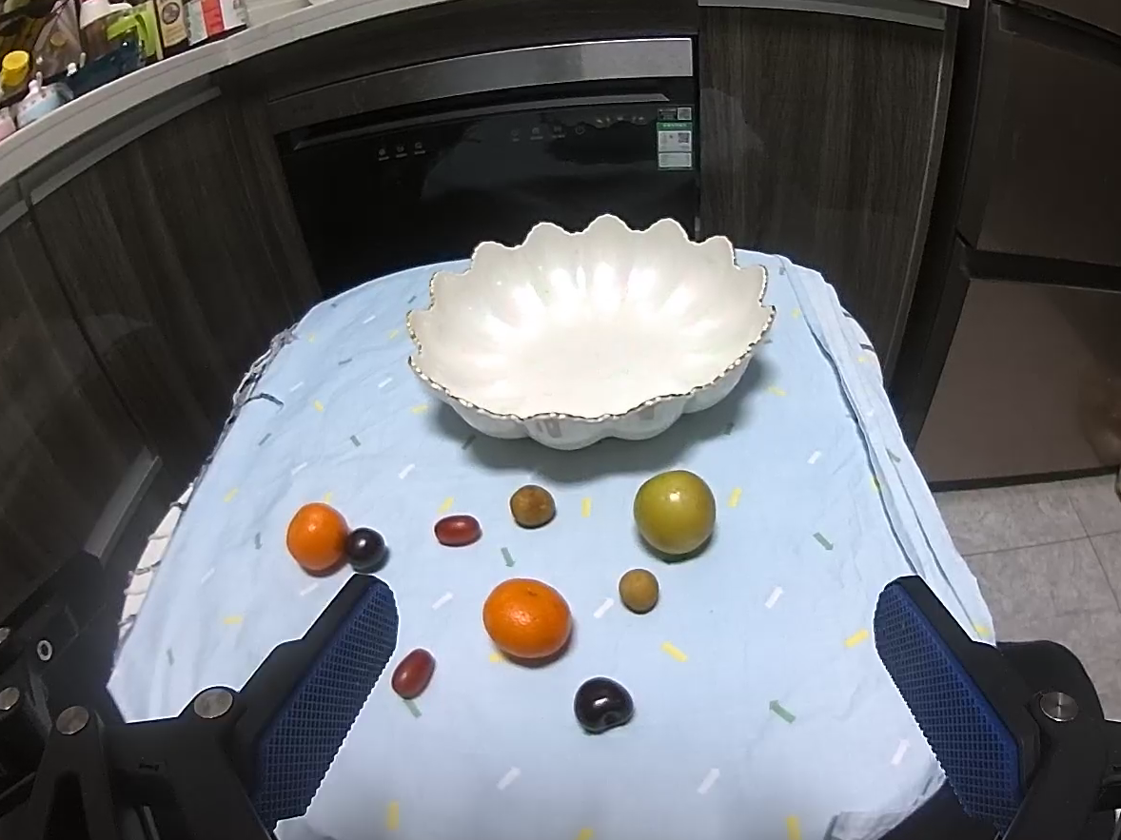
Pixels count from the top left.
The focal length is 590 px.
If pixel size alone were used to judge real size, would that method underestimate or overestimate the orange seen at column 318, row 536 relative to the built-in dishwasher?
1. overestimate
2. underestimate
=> 1
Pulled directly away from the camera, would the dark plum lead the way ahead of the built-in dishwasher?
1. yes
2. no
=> 2
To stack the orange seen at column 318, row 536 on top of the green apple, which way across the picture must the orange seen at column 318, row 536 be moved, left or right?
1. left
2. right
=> 2
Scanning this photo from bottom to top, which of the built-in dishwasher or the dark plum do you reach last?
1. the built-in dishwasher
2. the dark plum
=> 1
